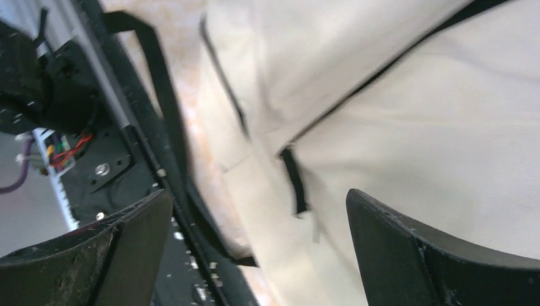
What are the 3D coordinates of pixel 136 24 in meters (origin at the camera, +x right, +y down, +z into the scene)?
(-0.165, -0.159, 0.360)

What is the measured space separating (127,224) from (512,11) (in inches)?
9.78

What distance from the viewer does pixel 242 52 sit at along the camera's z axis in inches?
10.51

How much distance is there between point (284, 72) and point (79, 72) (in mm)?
282

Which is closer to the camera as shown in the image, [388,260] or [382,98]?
[388,260]

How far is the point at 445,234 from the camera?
0.091 m

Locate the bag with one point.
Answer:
(420, 111)

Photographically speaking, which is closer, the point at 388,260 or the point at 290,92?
the point at 388,260

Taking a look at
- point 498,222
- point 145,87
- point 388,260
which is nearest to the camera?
point 388,260

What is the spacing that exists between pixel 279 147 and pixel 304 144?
0.020 m

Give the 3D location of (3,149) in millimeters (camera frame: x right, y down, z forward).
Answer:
(-366, -4, 394)

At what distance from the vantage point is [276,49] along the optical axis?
25.8 cm

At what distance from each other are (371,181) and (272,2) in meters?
0.182

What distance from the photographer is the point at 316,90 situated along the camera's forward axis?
0.230 m

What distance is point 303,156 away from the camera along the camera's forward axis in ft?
0.700

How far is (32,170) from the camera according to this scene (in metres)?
0.375

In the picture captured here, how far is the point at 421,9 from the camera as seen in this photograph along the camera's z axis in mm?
217

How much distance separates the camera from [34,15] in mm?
412
